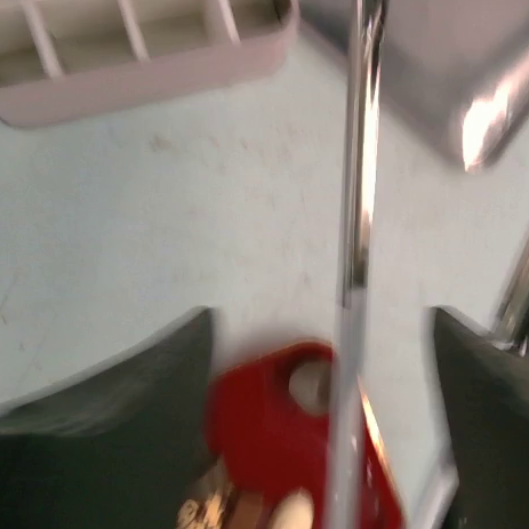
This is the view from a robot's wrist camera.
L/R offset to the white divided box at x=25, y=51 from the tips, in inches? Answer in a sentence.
The TCP must translate sideways to align with the white divided box at x=25, y=51, by 6.6in to the left.
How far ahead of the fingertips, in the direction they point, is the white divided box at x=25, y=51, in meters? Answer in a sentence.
In the pointing direction, the distance still to close between the jaws and the white divided box at x=25, y=51 is 0.183m.
